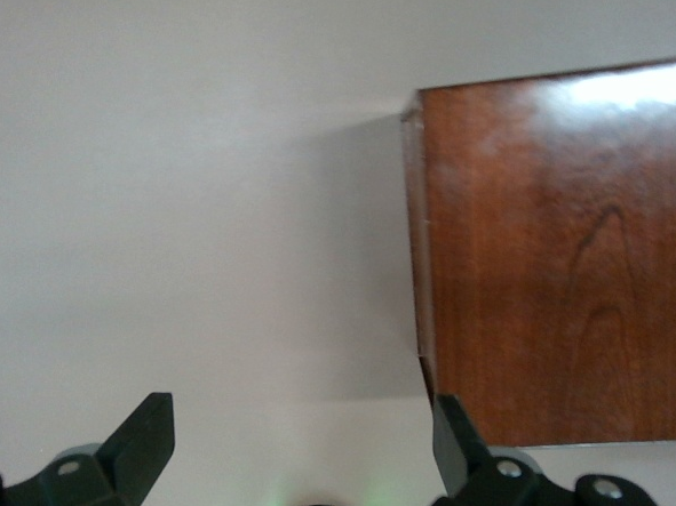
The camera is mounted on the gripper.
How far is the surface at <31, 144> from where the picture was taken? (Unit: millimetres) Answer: Approximately 616 millimetres.
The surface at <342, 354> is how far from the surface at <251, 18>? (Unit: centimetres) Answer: Looks like 47.3 centimetres.
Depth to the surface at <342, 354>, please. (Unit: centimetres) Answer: 65.0 centimetres.
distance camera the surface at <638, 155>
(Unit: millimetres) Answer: 370 millimetres, roughly.
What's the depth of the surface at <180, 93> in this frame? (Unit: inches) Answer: The surface at <180, 93> sits about 23.1 inches away.
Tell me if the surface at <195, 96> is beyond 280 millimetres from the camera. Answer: Yes.
